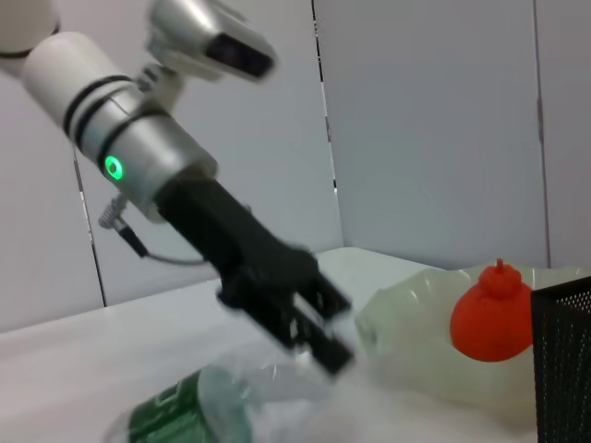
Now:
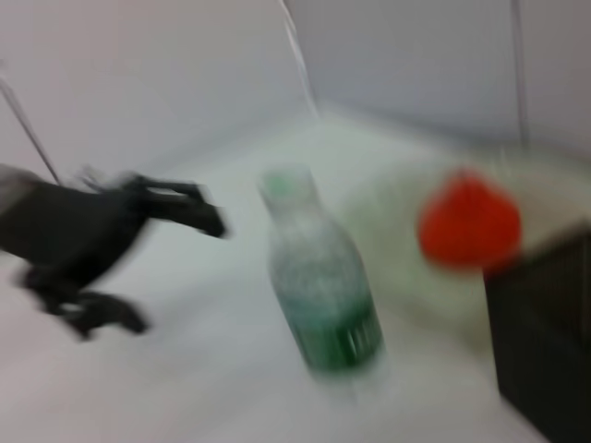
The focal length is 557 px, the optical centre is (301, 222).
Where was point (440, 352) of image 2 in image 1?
[471, 421]
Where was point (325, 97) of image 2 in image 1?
[359, 244]
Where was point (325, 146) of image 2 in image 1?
[356, 276]
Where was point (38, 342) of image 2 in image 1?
[42, 387]
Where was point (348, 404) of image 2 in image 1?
out of view
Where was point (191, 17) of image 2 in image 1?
[255, 152]
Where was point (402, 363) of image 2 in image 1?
[430, 426]
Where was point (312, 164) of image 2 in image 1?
[342, 286]
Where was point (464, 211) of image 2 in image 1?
[500, 298]
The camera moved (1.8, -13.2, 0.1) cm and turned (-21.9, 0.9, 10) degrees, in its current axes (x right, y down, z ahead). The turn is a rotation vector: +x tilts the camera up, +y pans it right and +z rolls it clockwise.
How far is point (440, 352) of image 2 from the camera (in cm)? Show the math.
Match in image 1: (471, 421)
Lens distortion: small
Without the rotation = (471, 421) rotated by (21.9, -0.9, -10) degrees = (466, 171)
Shift in y = 171 - 352 = -181 px
Pixels from centre = 171 - 222 = -51 px
Depth = (focal length * move down - pixels from centre * move ahead) / shift = (557 * (-13.2) - (-51) * 0.1) / (-181) = (-7352.4 - (-5.1)) / (-181) = -7347.3 / (-181) = 40.6 cm
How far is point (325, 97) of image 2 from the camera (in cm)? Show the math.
Match in image 1: (359, 244)
Lens distortion: small
Without the rotation = (359, 244) rotated by (21.9, -0.9, -10) degrees = (337, 14)
Shift in y = 14 - 97 = -83 px
Pixels from centre = 14 - 222 = -208 px
Depth = (focal length * move down - pixels from centre * move ahead) / shift = (557 * (-13.2) - (-208) * 0.1) / (-83) = (-7352.4 - (-20.8)) / (-83) = -7331.6 / (-83) = 88.3 cm
